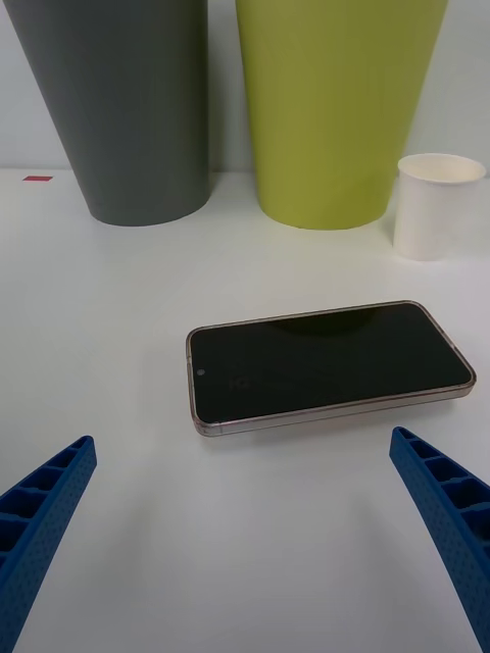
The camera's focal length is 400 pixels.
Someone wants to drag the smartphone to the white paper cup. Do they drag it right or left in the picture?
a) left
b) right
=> b
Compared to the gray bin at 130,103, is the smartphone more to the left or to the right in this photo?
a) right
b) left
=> a
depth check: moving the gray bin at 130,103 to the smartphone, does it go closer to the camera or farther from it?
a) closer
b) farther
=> a
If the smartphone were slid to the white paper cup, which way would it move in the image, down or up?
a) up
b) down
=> a
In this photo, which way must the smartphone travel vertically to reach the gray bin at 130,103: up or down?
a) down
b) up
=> b
